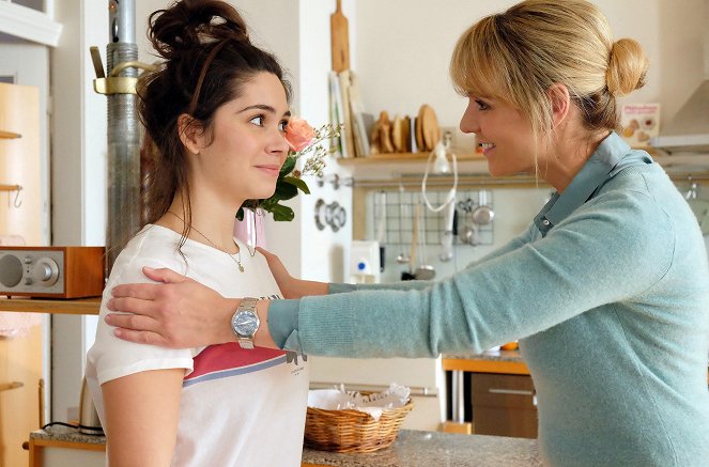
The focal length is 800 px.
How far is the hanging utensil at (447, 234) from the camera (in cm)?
405.5
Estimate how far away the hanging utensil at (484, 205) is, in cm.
399.2
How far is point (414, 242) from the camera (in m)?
4.090
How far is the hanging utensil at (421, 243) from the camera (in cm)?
411.7
